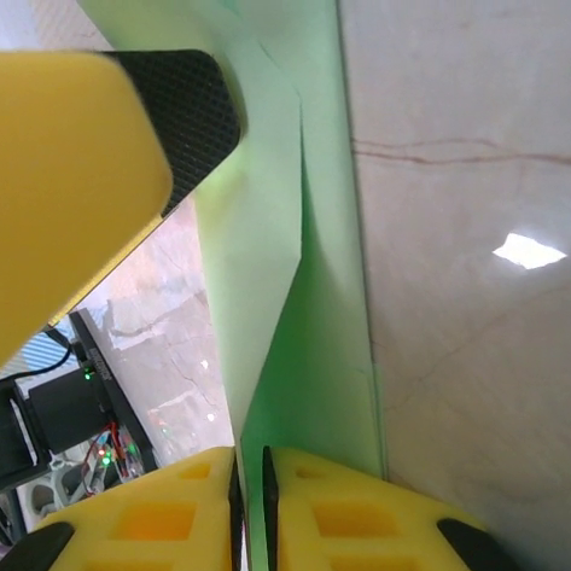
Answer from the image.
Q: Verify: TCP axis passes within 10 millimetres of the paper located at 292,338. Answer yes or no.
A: No
